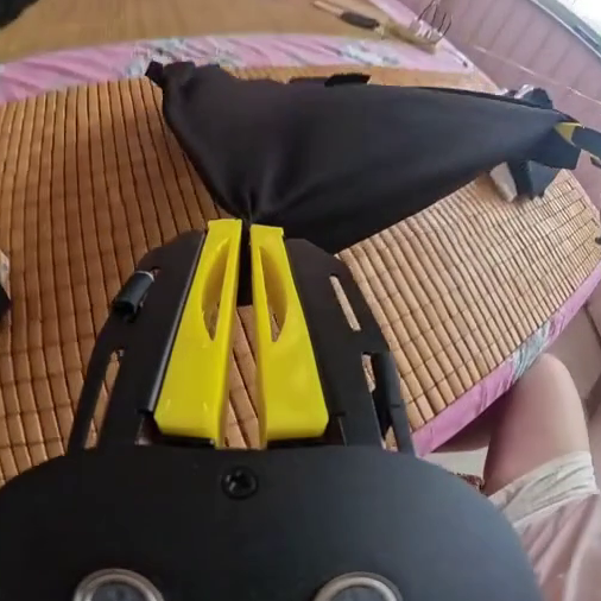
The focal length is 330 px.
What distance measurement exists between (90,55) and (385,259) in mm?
916

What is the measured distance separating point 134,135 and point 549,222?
1.15 metres

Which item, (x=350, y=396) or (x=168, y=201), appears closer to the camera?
(x=350, y=396)

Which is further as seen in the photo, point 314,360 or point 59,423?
point 59,423

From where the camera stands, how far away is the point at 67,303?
1.386ft

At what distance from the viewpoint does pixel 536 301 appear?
2.346ft

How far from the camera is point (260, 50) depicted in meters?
0.79

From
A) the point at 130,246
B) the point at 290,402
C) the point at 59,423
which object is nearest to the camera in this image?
the point at 290,402

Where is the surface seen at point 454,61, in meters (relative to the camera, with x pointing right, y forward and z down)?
(0.730, 1.145, -0.995)

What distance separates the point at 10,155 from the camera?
453mm

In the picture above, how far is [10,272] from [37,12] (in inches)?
42.39

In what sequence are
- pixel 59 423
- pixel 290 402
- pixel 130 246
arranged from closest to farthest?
pixel 290 402
pixel 59 423
pixel 130 246

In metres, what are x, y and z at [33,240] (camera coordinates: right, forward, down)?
(-0.435, 0.430, -0.076)

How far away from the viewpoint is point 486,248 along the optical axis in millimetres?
721

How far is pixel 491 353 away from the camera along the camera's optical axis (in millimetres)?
619

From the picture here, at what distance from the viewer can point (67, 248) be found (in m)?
0.45

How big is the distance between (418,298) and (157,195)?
0.51 metres

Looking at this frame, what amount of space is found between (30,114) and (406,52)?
1.31 meters

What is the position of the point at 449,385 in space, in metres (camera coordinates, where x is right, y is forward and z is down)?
(0.262, 0.567, 0.157)

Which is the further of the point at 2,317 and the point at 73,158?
the point at 73,158

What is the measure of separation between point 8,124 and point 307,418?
0.84 metres

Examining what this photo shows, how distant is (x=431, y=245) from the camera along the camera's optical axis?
67.2cm

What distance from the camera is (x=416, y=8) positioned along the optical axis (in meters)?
1.53
